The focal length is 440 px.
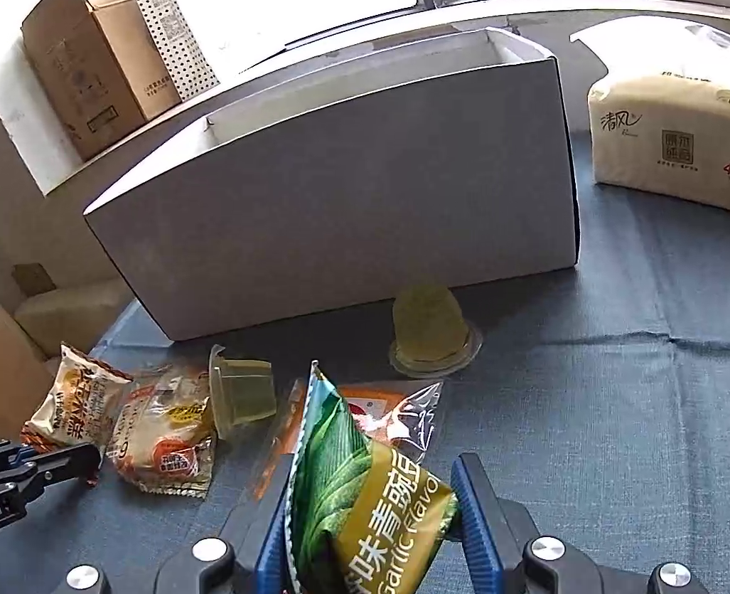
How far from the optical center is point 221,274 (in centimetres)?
26.4

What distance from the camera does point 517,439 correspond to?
6.45 inches

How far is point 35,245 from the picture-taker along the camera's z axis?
0.89 m

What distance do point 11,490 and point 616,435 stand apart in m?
0.29

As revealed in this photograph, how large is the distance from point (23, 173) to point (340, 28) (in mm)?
794

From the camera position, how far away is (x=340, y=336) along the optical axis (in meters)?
0.25

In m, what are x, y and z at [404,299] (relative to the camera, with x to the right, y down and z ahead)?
(0.019, 0.001, 0.212)

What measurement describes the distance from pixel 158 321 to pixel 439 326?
8.38 inches

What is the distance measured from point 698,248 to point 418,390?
19.5 centimetres

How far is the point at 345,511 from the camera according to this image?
0.09m

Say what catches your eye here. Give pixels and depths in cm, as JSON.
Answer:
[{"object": "green pea packet", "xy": [376, 503], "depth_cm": 8.8}]

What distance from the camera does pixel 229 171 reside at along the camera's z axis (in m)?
0.22

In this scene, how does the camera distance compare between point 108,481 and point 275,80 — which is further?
point 275,80

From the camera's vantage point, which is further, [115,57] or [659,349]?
[115,57]

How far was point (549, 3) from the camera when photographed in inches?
15.84

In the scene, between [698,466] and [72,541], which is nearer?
[698,466]

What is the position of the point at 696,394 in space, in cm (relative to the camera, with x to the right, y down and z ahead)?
(14.3, 3.7, 14.5)

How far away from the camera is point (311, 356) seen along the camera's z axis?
9.67 inches
